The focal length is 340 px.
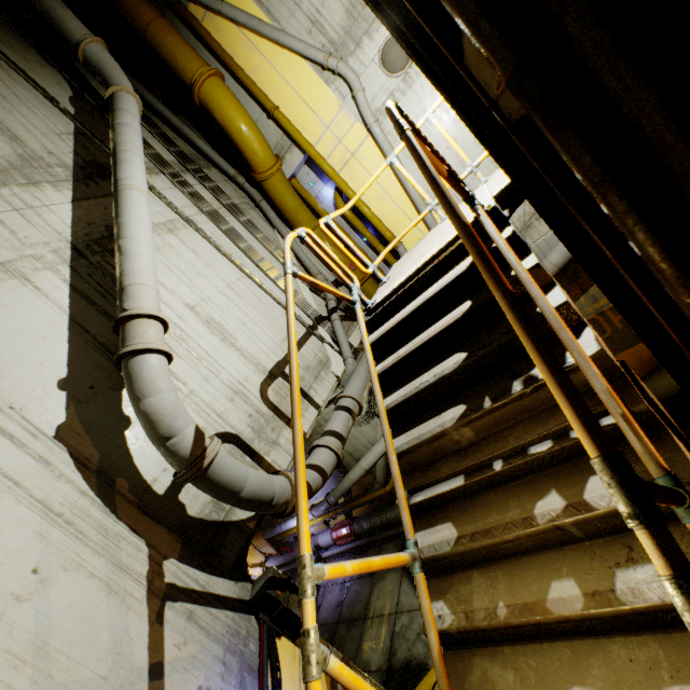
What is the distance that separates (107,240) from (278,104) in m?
6.02

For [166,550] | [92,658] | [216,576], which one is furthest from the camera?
[216,576]

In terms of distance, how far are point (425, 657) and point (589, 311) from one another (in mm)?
10513

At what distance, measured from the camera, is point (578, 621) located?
195cm

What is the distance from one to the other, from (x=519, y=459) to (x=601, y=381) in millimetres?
810

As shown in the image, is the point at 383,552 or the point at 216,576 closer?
the point at 216,576

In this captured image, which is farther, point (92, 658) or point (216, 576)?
point (216, 576)

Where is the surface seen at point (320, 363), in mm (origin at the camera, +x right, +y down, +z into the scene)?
(-586, 455, 8328)

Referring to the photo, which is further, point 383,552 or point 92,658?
point 383,552

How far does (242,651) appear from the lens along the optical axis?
152 inches

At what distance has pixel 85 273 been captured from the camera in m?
5.59

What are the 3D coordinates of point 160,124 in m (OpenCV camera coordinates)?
(-5.05, -6.02, 9.41)

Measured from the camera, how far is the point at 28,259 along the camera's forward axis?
5113 millimetres

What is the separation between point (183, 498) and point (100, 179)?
6.43 metres

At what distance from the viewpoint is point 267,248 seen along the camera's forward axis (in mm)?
9406

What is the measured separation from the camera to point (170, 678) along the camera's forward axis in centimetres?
309

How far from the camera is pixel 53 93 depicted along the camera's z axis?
736 cm

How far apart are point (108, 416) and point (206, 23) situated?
33.1 ft

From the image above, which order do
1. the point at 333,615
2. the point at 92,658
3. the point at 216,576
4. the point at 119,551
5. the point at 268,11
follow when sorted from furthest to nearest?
the point at 333,615 > the point at 268,11 > the point at 216,576 > the point at 119,551 > the point at 92,658

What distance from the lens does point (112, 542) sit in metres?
3.68

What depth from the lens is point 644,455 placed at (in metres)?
1.80

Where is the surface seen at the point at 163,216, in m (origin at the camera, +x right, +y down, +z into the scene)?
(-3.96, -2.81, 7.52)

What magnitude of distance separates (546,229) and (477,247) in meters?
8.68
